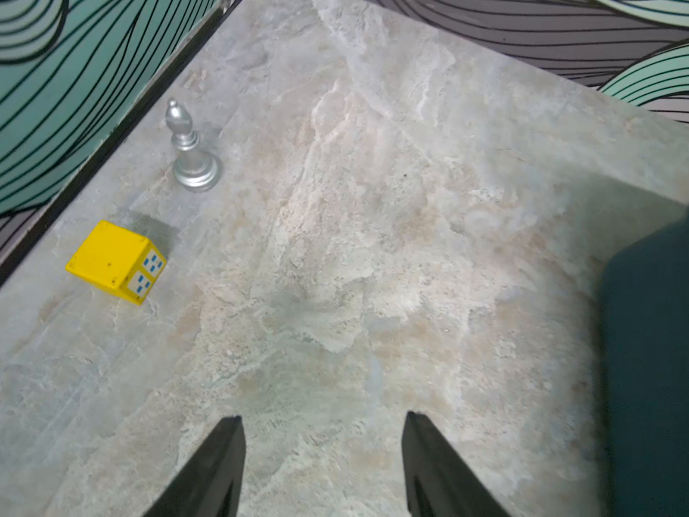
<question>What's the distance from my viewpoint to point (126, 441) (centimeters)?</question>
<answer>13.7 centimeters</answer>
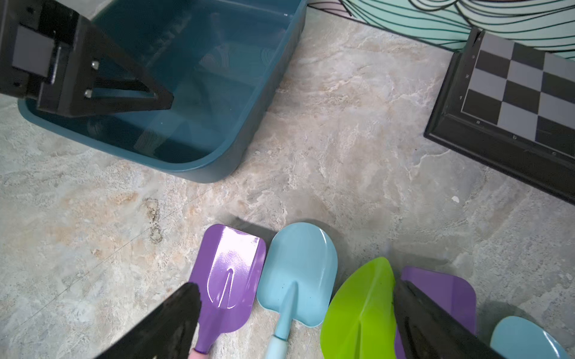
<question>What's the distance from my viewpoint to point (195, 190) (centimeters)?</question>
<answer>24.1 centimeters</answer>
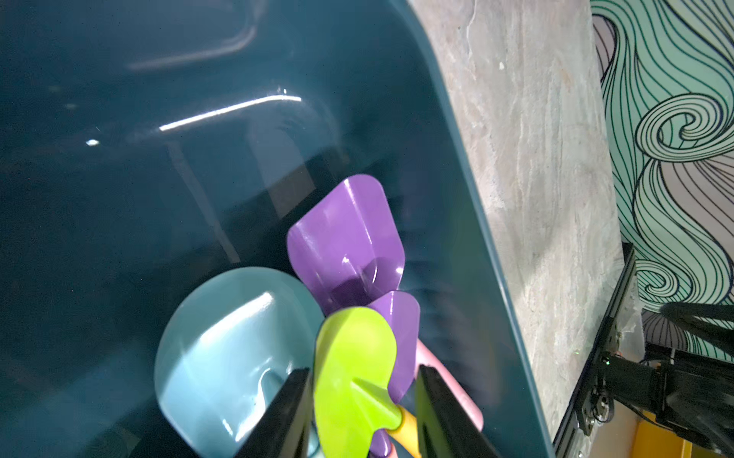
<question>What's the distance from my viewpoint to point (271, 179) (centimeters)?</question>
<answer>13.0 centimeters</answer>
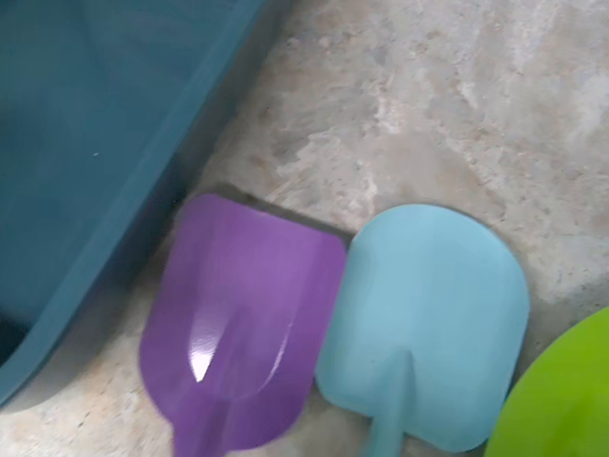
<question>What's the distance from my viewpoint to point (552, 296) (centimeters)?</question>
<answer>20.5 centimeters</answer>
